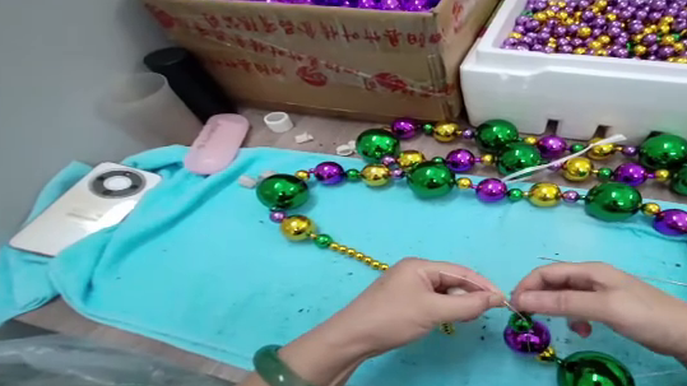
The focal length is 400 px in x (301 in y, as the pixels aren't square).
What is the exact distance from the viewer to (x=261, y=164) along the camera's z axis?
58.8 centimetres

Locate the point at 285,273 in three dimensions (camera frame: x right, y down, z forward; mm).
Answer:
(-57, 117, 464)

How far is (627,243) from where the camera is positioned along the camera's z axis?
36.7cm

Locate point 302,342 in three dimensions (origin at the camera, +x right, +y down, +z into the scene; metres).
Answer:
(-0.022, 0.121, 0.254)

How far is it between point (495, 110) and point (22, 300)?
0.62 m

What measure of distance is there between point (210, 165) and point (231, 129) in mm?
94

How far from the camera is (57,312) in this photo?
0.52 metres

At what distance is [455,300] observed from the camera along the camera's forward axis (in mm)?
245

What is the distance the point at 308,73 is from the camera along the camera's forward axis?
550 millimetres

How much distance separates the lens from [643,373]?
280mm

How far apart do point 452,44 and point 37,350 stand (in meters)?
0.56

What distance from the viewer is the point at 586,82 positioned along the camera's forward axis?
40.6 centimetres

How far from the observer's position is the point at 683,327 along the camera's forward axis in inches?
7.45

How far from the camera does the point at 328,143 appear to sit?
1.987ft

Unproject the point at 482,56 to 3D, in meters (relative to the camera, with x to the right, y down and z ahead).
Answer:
(0.163, -0.211, 0.446)
